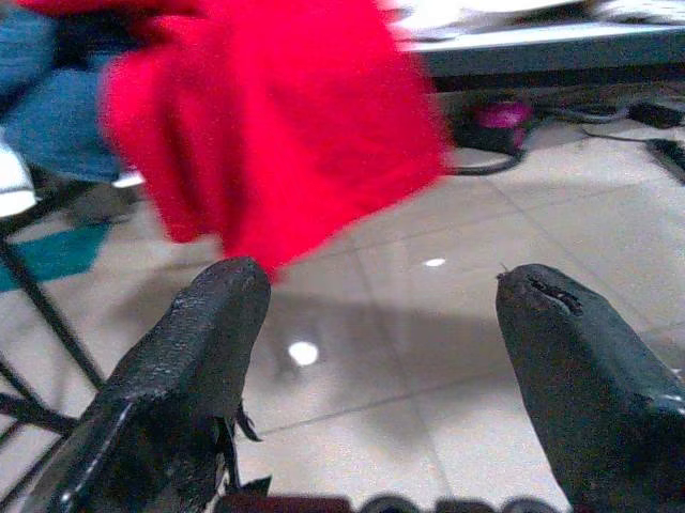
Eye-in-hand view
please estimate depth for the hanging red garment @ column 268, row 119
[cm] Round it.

~29 cm

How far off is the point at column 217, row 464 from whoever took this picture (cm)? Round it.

~7 cm

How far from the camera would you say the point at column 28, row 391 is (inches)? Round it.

~35 in

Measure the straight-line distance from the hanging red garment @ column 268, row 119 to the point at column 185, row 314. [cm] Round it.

~24 cm

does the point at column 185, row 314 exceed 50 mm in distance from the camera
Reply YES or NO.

YES

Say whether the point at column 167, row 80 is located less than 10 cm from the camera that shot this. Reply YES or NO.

NO

